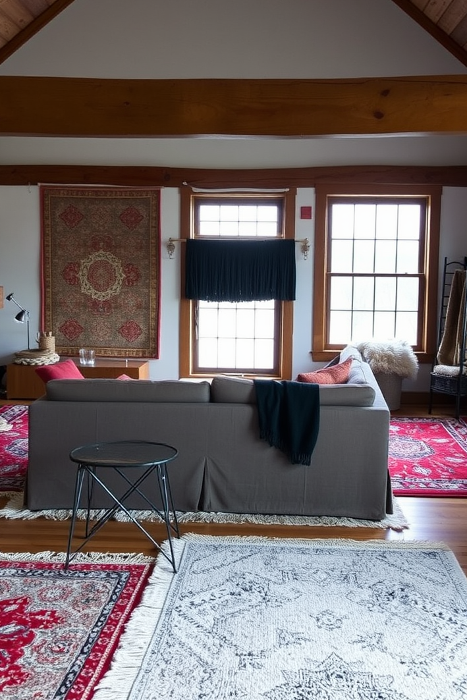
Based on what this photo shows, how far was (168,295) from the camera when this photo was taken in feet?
24.3

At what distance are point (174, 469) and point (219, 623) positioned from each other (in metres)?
1.26

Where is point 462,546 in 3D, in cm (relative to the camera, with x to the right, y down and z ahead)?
(121, 103, 376)

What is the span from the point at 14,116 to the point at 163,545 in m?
2.69

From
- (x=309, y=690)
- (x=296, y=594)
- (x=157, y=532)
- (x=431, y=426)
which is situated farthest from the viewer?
(x=431, y=426)

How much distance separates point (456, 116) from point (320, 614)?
2904 millimetres

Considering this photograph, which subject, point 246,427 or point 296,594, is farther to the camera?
point 246,427

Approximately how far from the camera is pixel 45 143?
7297 mm

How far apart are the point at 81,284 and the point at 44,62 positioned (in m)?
2.22

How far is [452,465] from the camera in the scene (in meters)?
5.14

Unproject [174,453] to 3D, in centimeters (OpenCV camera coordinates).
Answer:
(-29, 51, 355)

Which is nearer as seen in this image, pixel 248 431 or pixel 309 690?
pixel 309 690

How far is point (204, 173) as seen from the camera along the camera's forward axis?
7210mm

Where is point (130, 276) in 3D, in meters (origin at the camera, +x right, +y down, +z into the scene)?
(-1.08, -0.77, 7.39)

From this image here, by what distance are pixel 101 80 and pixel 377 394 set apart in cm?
255

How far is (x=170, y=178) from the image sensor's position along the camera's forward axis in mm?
7248

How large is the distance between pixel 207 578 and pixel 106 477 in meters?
1.03

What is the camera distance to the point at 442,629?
2.91m

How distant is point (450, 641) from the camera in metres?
2.82

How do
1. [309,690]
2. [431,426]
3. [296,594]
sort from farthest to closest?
1. [431,426]
2. [296,594]
3. [309,690]

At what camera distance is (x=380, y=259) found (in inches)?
288

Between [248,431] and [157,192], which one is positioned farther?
[157,192]

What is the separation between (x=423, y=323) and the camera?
7.30 metres
